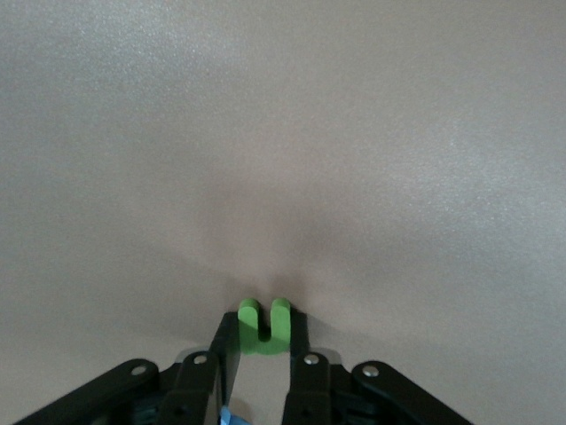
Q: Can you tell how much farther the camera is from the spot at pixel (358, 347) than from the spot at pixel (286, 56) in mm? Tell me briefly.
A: I'd say 24 mm.
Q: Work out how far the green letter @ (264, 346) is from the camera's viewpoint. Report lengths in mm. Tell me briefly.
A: Looks like 148 mm.
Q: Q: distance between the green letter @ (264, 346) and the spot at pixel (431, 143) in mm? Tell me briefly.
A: roughly 110 mm
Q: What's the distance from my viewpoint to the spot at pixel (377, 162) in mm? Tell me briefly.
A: 141 mm from the camera.
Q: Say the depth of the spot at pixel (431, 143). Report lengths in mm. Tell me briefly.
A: Looks like 139 mm.
